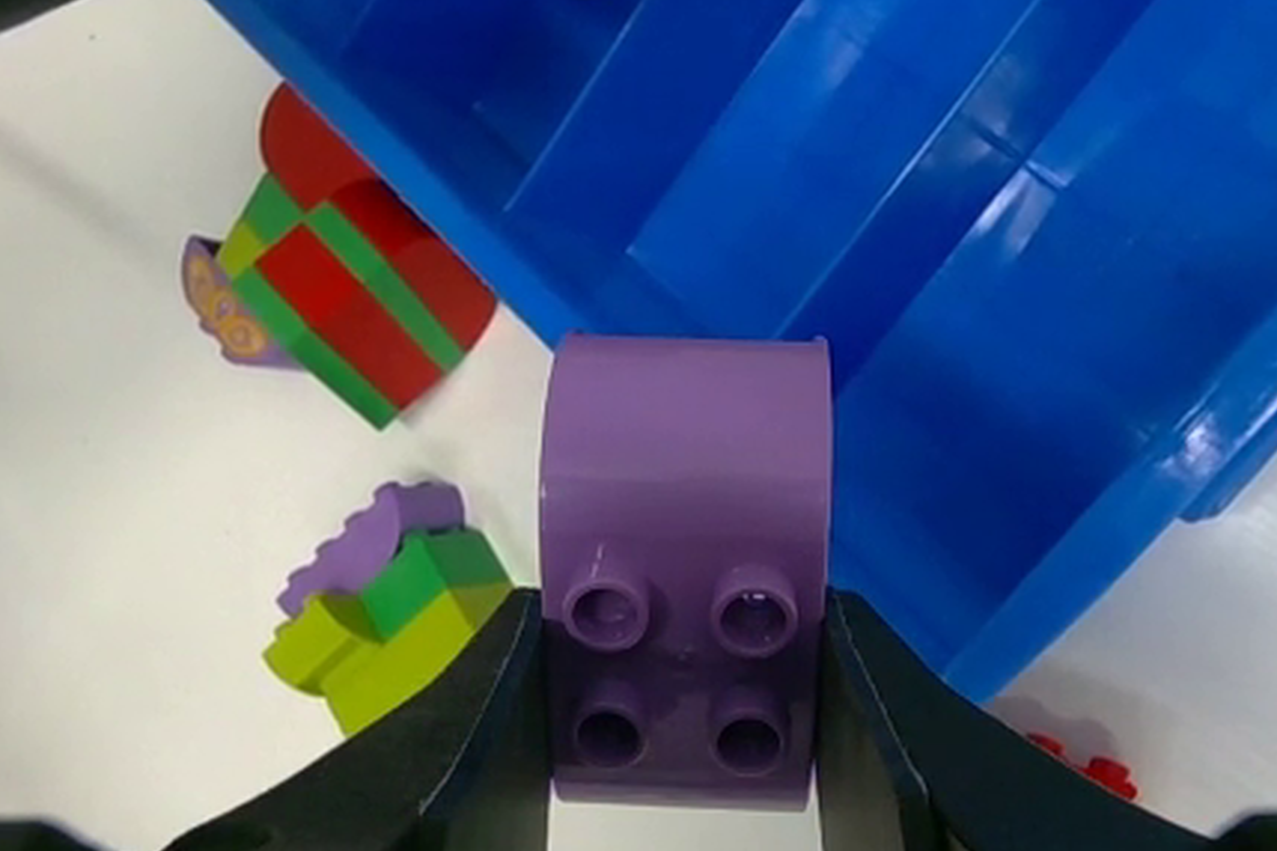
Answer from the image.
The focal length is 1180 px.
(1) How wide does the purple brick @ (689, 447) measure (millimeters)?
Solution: about 31 mm
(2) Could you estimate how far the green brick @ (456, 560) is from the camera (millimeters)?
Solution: about 365 mm
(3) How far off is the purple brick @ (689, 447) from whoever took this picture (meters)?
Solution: about 0.127 m
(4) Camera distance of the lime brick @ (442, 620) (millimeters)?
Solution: about 353 mm
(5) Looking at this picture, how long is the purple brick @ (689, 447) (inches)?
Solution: about 2.1 in
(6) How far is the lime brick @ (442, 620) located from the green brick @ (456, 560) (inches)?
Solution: about 0.8 in
